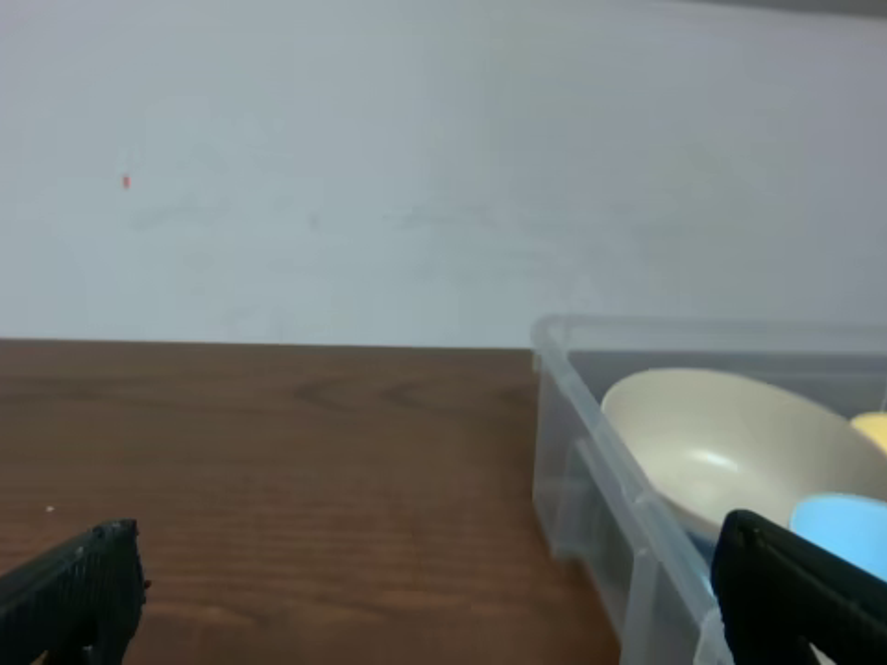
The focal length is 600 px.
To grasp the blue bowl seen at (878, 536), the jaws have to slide right.
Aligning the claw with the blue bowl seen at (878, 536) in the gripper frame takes 19.6 centimetres to the right and 11.5 centimetres down.
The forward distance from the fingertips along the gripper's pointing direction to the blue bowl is 11.8 centimetres.
